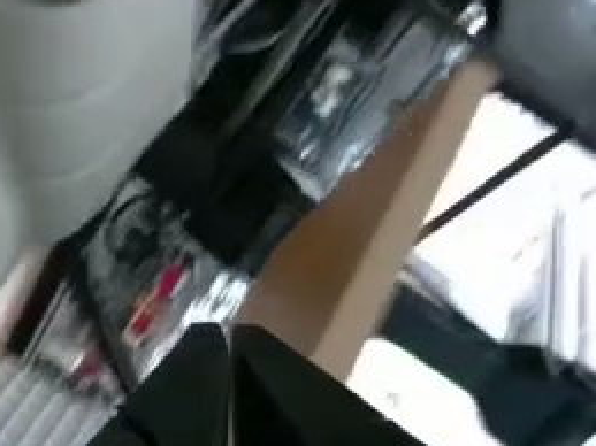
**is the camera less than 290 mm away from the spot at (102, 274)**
no

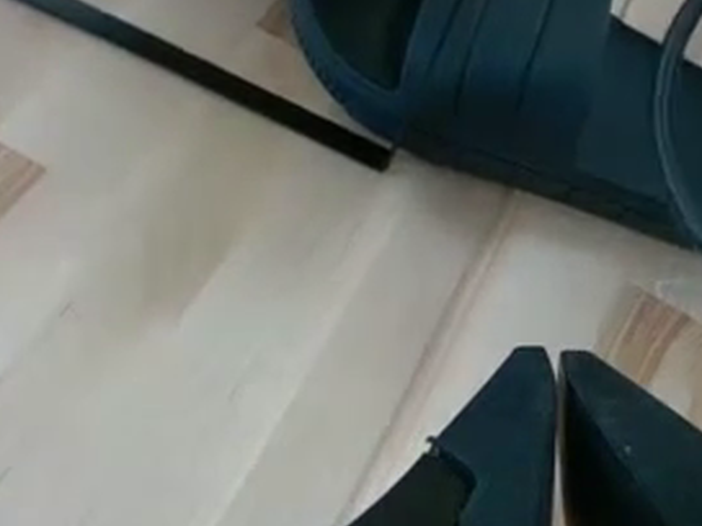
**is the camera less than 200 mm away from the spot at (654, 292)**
no

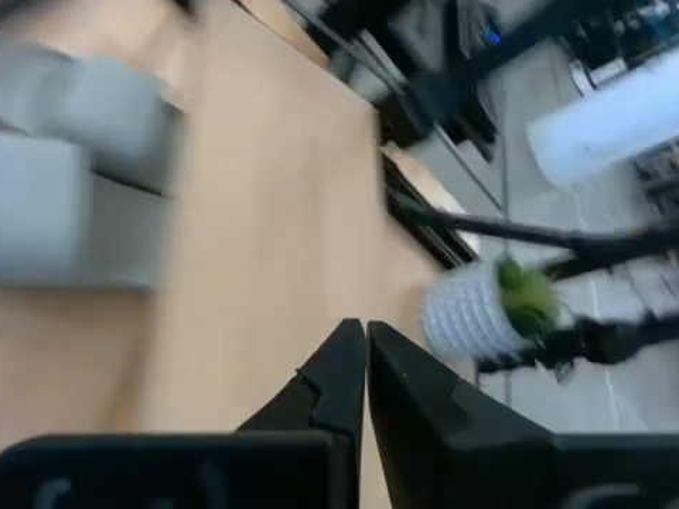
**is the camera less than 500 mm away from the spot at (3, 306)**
yes

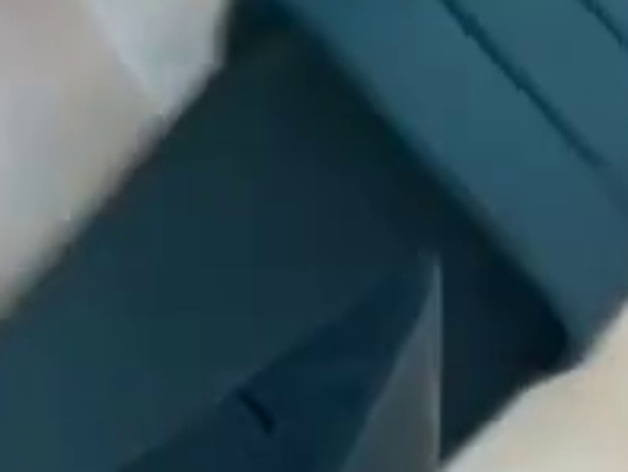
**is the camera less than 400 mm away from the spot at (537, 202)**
yes

